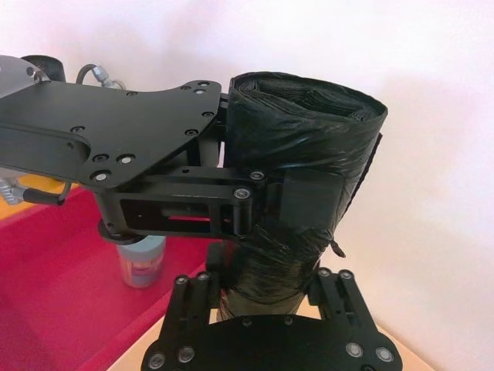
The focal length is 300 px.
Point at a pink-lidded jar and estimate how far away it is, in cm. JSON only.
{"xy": [141, 258], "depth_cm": 29.9}
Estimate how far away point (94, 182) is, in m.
0.09
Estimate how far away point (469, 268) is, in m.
0.23
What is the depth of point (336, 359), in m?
0.09
